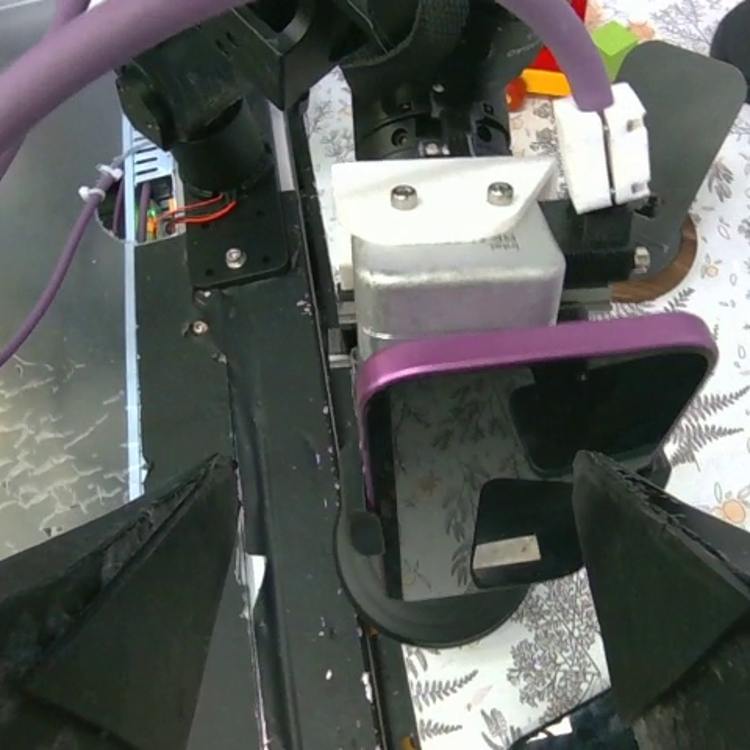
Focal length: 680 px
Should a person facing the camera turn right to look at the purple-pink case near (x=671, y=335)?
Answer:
No
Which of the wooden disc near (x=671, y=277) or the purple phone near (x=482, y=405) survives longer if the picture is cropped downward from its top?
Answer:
The purple phone
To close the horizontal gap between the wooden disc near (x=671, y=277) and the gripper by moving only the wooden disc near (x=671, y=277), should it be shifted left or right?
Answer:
Left
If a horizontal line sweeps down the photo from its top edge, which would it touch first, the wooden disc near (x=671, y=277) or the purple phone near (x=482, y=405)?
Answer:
The wooden disc
